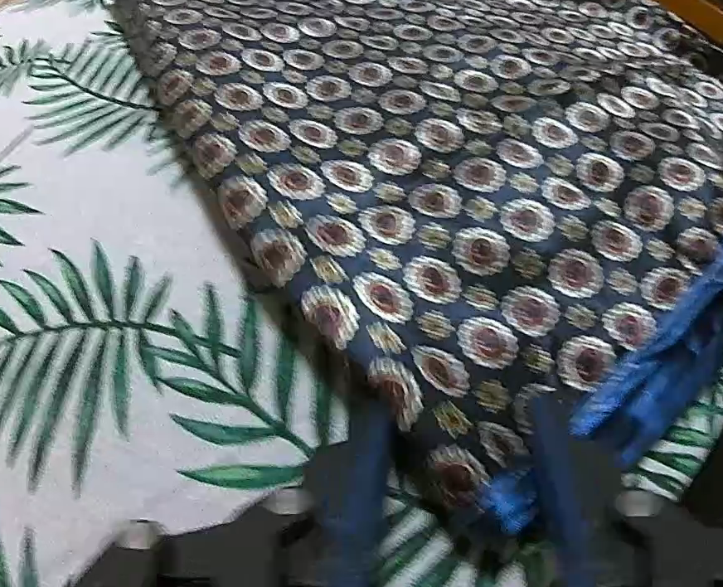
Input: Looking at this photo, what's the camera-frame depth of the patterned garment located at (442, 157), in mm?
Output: The distance between the lens and the patterned garment located at (442, 157) is 169 millimeters.
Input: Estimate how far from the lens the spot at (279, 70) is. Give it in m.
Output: The spot at (279, 70) appears at a camera distance of 0.191 meters.
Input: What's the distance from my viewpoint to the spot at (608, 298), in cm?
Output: From the lens, the spot at (608, 298) is about 14.0 centimeters away.
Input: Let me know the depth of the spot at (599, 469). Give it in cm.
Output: The distance from the camera to the spot at (599, 469) is 8.6 centimeters.
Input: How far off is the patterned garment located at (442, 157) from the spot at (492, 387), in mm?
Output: The spot at (492, 387) and the patterned garment located at (442, 157) are 84 millimeters apart.
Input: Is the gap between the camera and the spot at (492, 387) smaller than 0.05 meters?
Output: No
